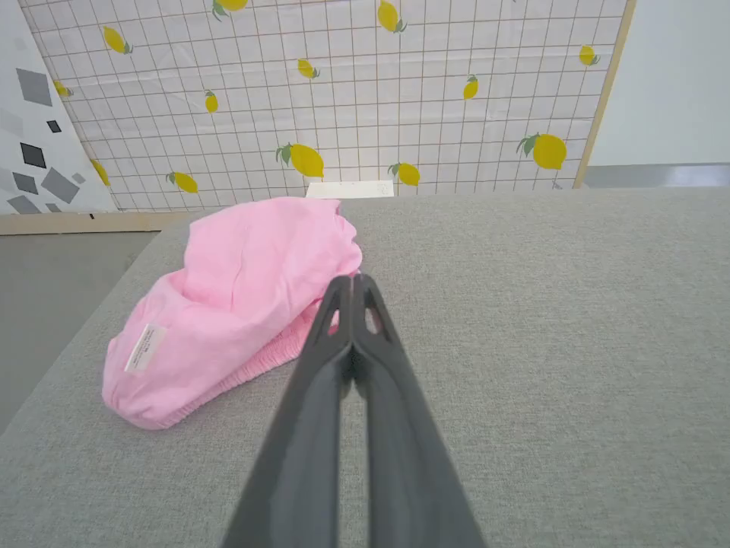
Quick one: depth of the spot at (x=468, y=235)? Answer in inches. Roughly 15 in.
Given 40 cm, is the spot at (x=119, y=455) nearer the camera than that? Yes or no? yes
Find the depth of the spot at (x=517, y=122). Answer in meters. Roughly 0.87 m from the viewpoint.
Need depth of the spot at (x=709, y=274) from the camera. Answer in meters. It's 0.32 m away.
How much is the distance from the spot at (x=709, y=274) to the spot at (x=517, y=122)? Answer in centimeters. Estimated: 66 cm.
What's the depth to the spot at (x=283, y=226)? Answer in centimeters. Close to 28 cm.
